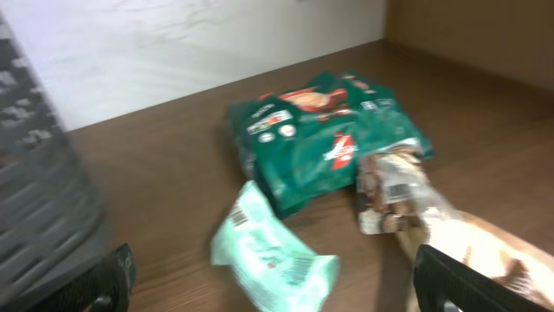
> To get my fingers lined up with the brown-and-beige packet located at x=394, y=187, which way and how far do I move sideways? (Unit: cm) Just the number. Use signs: + is right.
+11.4
> Determine whether the mint packet located at x=273, y=255 is within 30 cm of the end-effector fingertips. Yes or no?
Yes
> What distance along the pointing axis separates the jaws from the brown-and-beige packet located at x=394, y=187? (Unit: cm) Just the number.
16.2
> aim check on the green bag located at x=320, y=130, tolerance 4.2 cm
Yes or no?
No
> Forward distance along the gripper's axis, fingertips to the green bag? (Unit: cm) Just the number.
22.1
